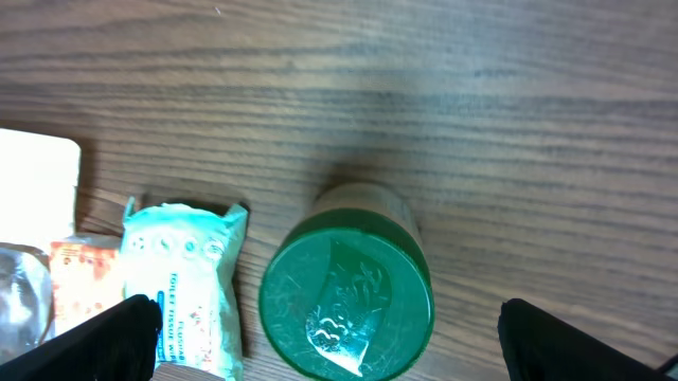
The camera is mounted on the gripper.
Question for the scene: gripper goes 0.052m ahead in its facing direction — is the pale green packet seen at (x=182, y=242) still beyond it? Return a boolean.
true
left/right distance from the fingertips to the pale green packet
left: 0.090m
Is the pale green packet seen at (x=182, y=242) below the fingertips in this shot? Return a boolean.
false
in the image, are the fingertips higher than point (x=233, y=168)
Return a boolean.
false
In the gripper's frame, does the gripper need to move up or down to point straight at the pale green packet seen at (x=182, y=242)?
down
